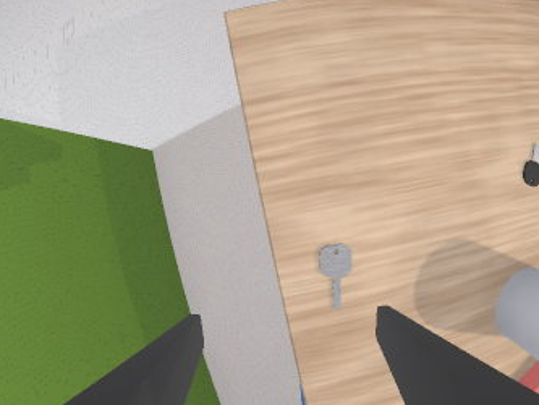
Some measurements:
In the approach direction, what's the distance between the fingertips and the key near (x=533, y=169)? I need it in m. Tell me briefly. Approximately 0.130 metres.
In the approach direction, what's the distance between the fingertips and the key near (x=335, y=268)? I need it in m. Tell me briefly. Approximately 0.128 metres.
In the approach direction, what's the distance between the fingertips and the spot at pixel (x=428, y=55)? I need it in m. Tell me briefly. Approximately 0.136 metres.
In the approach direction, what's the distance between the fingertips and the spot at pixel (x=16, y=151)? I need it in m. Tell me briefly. Approximately 0.222 metres.
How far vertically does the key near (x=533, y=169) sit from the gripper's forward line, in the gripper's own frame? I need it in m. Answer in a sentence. The key near (x=533, y=169) is 0.078 metres up.
